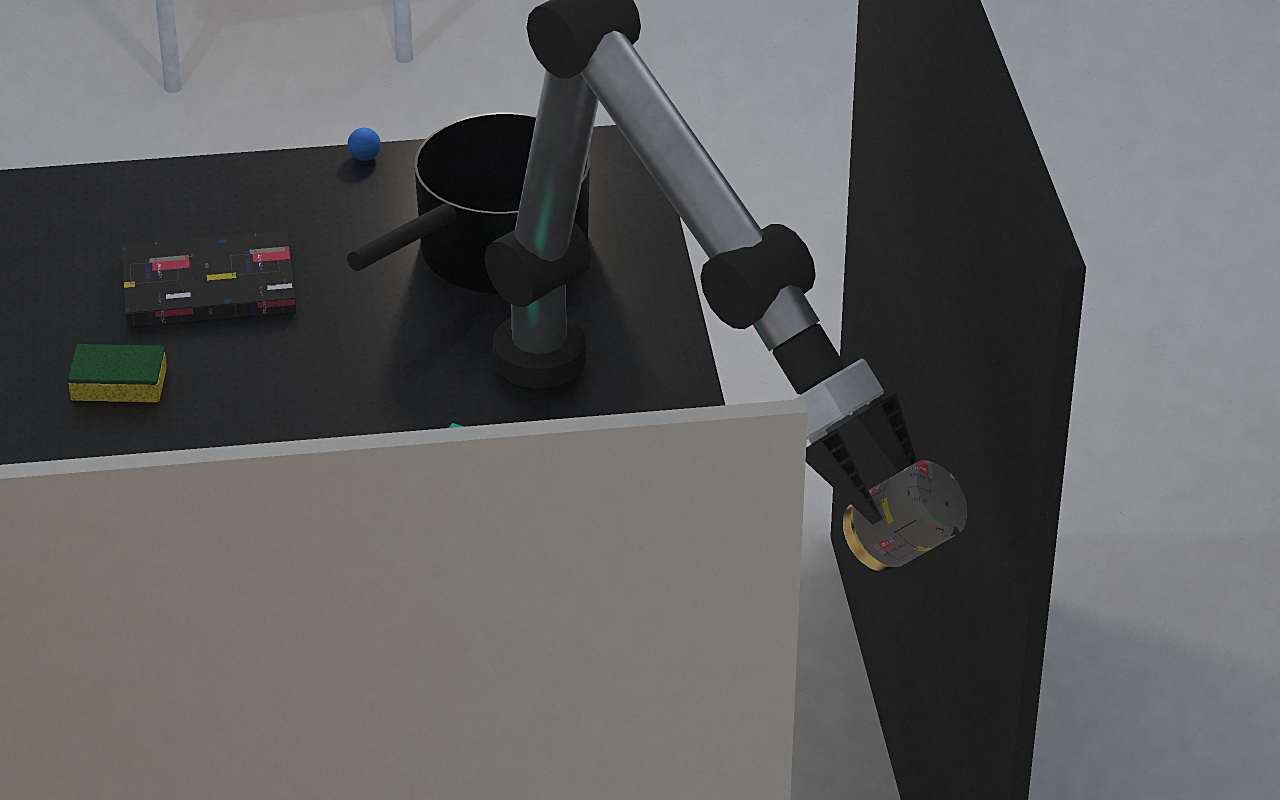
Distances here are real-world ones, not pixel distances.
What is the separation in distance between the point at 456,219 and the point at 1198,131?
1.93 m

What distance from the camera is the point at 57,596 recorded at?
315.1cm

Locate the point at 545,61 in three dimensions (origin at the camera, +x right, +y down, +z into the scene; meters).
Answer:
(-0.095, -0.341, 3.353)

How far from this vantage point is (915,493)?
325.7cm

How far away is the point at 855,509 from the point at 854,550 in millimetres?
41

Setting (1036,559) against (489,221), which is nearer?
(1036,559)

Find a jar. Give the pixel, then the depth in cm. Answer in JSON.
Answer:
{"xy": [907, 516], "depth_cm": 326.1}

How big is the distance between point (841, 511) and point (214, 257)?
40.46 inches

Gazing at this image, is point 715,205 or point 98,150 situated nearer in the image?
point 715,205

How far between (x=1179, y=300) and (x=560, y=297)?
1612mm

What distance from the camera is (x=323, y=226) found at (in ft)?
12.77

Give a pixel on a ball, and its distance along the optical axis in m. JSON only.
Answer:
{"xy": [364, 144], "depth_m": 3.967}

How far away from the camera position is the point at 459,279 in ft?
12.45

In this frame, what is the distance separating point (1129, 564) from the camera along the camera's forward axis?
4.50 meters

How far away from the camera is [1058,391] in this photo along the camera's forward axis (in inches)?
124.27

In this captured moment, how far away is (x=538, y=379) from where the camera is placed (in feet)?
11.96

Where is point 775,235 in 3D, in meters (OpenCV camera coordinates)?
(0.135, -0.164, 3.312)

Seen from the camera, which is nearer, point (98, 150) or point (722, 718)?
point (722, 718)

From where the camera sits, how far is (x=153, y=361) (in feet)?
11.95
